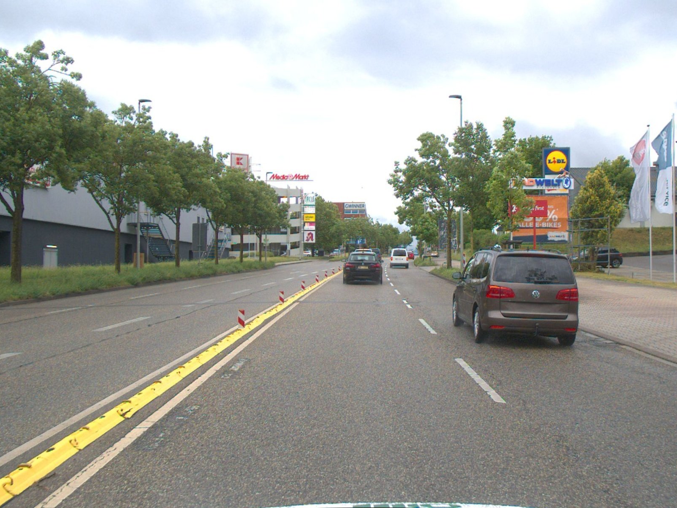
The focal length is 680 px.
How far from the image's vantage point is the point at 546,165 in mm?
71591

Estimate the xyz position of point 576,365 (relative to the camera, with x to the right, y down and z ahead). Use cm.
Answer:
(330, 147, 931)

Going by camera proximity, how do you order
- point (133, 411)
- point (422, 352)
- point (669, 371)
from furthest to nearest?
point (422, 352)
point (669, 371)
point (133, 411)

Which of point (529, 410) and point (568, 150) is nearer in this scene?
point (529, 410)

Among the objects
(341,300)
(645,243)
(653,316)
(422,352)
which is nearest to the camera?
(422,352)

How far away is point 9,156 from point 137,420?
20.9 m

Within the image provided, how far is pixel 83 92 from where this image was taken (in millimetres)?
28320

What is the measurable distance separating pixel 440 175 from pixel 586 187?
29.3 ft

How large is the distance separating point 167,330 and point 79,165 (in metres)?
23.6

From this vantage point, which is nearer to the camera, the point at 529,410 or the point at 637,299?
the point at 529,410

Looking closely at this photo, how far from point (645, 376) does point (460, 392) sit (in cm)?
279

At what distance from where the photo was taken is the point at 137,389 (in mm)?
7585

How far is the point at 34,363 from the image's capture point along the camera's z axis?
10012mm

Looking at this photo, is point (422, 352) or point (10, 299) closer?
point (422, 352)

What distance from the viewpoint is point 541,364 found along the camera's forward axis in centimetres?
920

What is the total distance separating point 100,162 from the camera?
3530 cm

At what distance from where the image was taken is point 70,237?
59256 millimetres

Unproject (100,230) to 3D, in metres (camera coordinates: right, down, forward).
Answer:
(-22.46, -2.09, 65.64)

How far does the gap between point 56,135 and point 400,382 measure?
22.1m

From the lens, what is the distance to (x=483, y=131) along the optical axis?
34654 mm

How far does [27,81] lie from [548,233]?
143 ft

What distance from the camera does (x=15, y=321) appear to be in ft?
54.5

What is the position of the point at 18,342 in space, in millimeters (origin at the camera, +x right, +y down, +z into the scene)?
(-5668, 1492, 12412)
